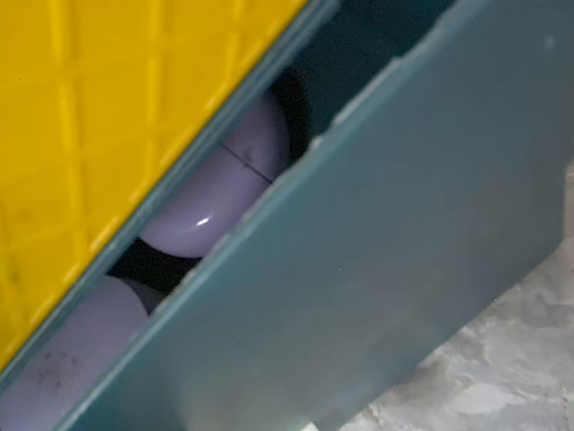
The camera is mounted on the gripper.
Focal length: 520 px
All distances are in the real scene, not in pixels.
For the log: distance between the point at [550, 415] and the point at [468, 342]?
about 1.1 inches
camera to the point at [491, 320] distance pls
about 7.7 inches
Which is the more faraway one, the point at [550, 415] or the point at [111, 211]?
the point at [550, 415]
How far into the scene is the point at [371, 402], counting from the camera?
about 7.9 inches
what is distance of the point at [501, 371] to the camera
about 7.5 inches
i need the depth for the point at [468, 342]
about 7.7 inches
